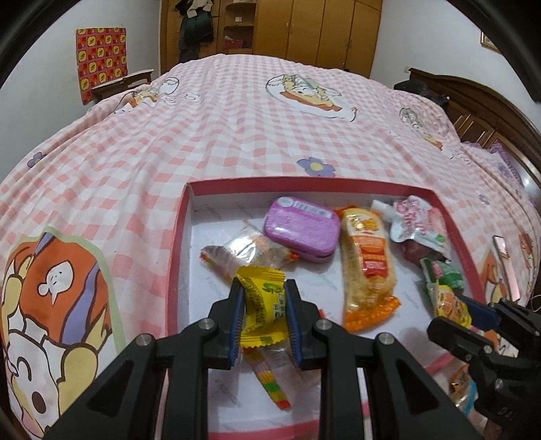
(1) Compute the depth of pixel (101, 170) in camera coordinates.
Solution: 7.9 inches.
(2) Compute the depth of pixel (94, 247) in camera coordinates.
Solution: 5.2 inches.
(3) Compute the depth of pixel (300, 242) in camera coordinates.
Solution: 5.7 inches.
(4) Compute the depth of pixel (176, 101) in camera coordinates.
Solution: 15.5 inches.
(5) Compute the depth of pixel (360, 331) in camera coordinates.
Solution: 4.9 inches.
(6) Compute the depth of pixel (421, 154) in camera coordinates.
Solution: 15.8 inches.
